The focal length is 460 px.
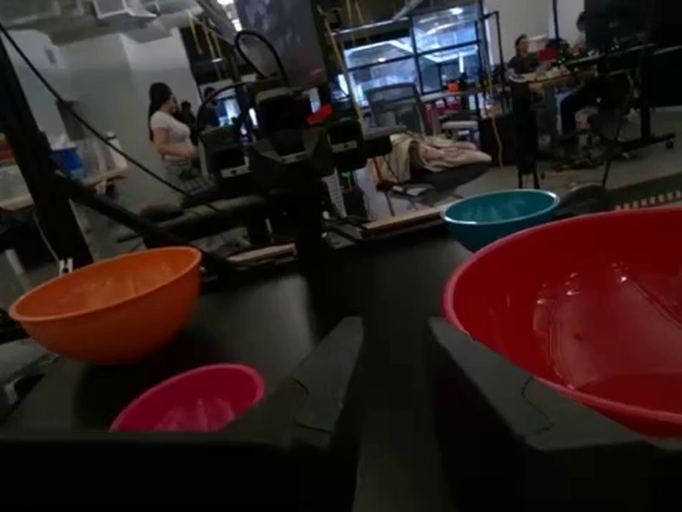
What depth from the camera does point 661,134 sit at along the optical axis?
11.708 feet

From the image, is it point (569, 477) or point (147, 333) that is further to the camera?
point (147, 333)

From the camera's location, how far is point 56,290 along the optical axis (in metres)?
0.593

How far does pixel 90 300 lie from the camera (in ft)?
2.018

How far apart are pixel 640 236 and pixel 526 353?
4.87 inches

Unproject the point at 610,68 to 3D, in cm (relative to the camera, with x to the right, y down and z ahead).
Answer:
(201.5, -139.8, 341.6)

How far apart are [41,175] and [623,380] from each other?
74.3cm

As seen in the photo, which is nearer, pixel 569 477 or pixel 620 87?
pixel 569 477

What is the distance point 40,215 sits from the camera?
0.677m

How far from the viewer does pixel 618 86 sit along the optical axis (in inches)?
135.70

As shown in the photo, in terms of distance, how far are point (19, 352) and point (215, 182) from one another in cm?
39.1

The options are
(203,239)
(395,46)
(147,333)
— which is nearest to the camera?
(147,333)

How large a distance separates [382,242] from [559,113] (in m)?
3.494

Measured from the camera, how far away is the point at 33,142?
2.151ft

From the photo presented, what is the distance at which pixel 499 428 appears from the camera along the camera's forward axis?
0.065 meters

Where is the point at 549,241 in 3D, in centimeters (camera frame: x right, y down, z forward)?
(15.1, -1.1, 33.2)

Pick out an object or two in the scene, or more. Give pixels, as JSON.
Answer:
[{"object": "person", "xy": [174, 121]}]

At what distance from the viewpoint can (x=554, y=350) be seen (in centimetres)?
31.5
